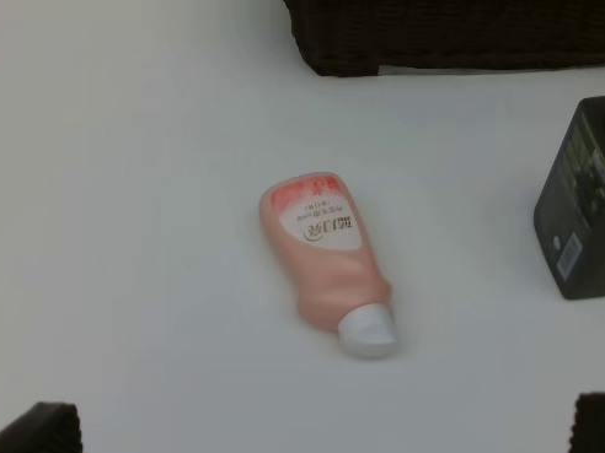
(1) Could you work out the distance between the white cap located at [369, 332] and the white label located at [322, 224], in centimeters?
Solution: approx. 7.0 cm
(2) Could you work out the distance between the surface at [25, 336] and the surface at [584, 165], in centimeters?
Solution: approx. 30.3 cm
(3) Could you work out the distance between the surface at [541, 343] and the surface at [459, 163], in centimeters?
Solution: approx. 13.4 cm
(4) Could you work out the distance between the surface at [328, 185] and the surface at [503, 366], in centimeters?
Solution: approx. 13.9 cm
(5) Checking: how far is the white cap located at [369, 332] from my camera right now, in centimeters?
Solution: approx. 37.8 cm
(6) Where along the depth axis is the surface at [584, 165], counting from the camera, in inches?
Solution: approx. 14.8 in
